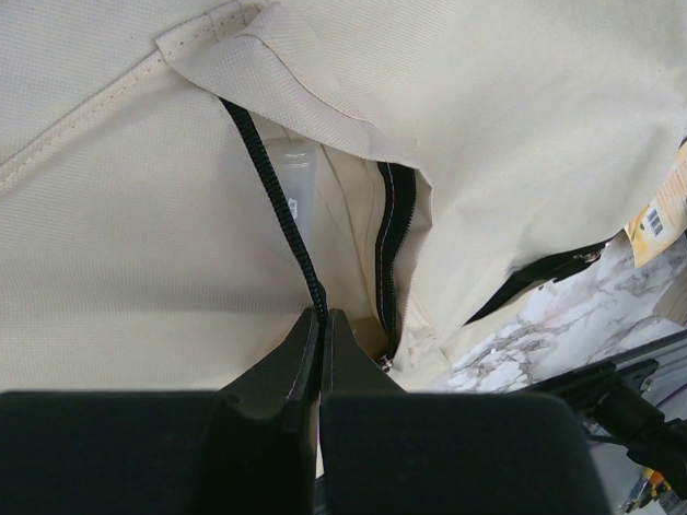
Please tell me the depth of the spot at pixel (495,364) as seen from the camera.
42 centimeters.
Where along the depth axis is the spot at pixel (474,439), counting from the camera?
3 centimeters.
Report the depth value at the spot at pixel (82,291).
17 centimeters.
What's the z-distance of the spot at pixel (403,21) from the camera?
18 centimeters.
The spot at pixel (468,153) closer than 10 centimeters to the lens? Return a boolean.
False
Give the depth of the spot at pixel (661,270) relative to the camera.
48 centimeters.
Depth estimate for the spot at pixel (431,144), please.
22 centimeters.
